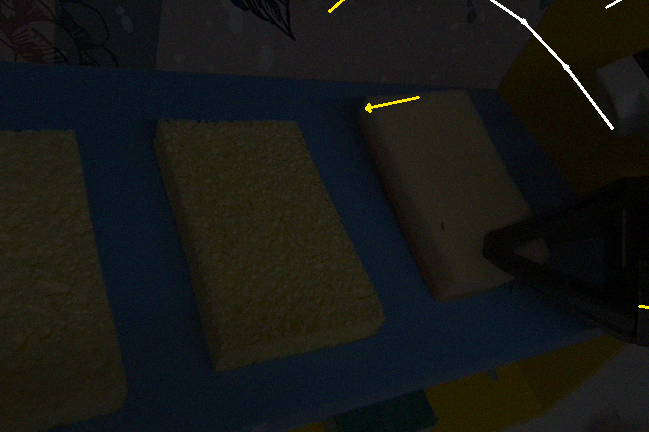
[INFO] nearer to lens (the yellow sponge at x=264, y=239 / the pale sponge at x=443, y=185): yellow sponge
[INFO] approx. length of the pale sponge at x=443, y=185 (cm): 11.5
